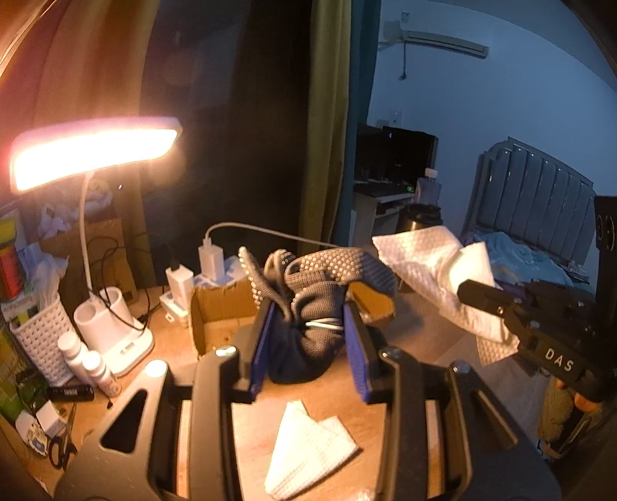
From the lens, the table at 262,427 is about 0.203 m away.
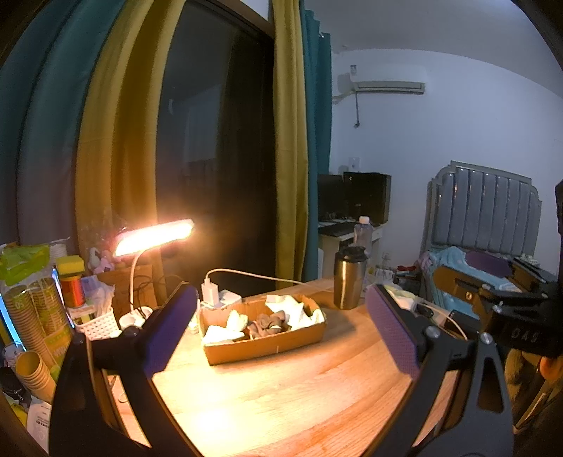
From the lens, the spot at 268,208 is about 1.156 m away.
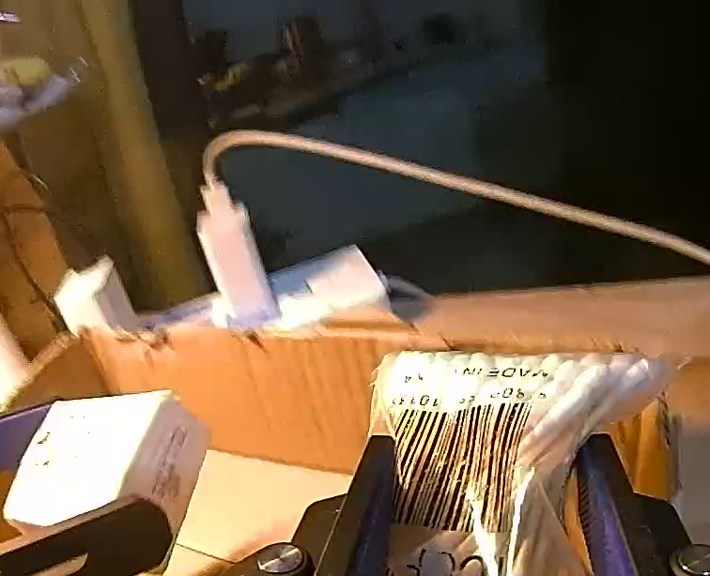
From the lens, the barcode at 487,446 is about 0.110 m away.
